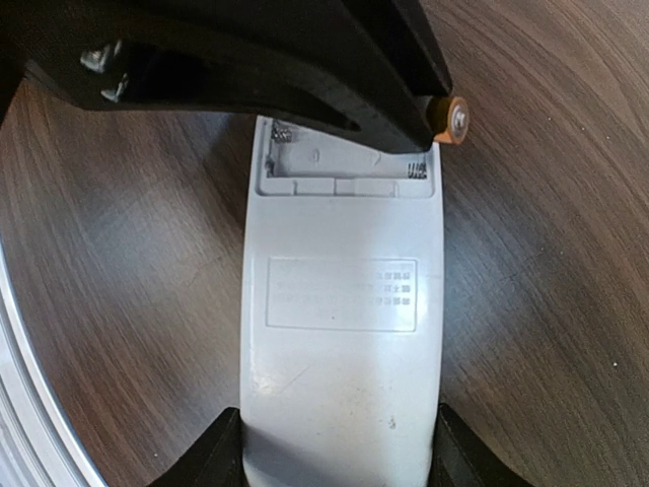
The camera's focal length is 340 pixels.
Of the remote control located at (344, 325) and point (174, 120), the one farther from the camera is point (174, 120).
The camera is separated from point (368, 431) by 7.9cm.
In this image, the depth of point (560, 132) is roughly 10.2cm.
